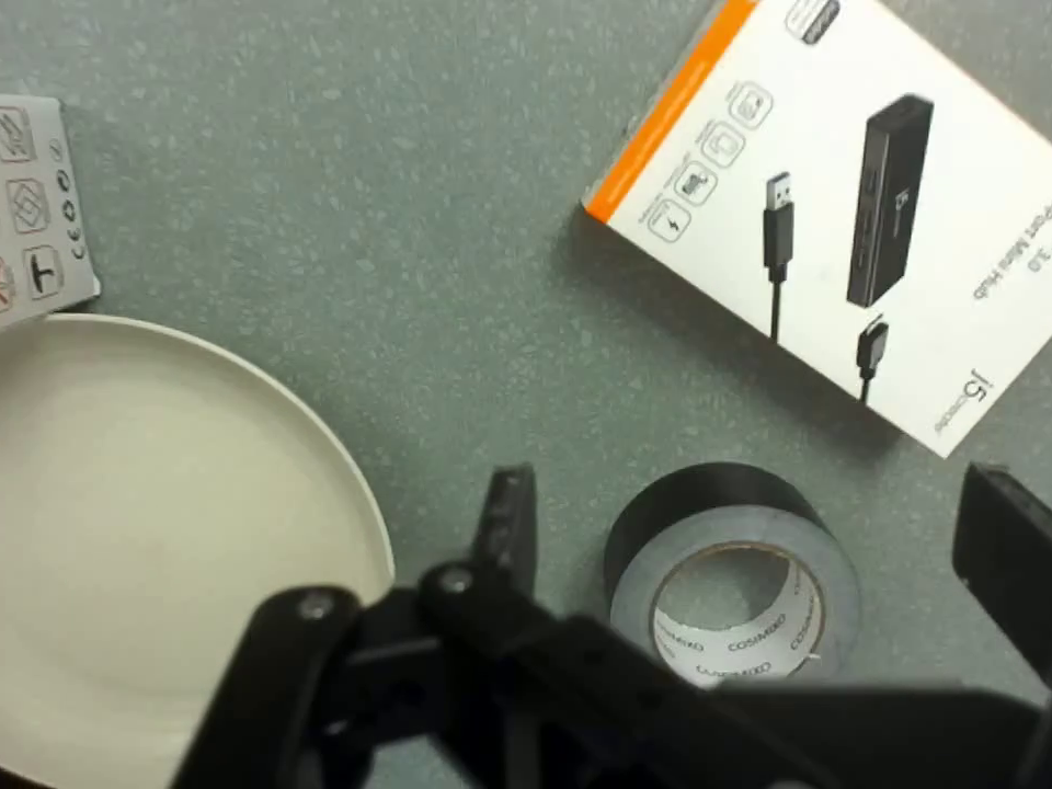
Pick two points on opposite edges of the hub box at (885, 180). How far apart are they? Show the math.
Actual span ≈ 12.4 cm
Edge pixels: (776, 339), (962, 70)
Span in the image = √((962 - 776)² + (339 - 70)²) = 327 px
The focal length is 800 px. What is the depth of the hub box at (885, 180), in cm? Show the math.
Distance from the camera = focal length · actual span / span in the image = 800 · 12.4 / 327 = 30.3 cm
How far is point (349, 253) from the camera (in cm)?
36.6
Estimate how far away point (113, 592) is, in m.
0.41
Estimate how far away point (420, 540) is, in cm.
40.9
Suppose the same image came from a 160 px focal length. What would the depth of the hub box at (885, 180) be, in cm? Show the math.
Distance from the camera = focal length · actual span / span in the image = 160 · 12.4 / 327 = 6.1 cm
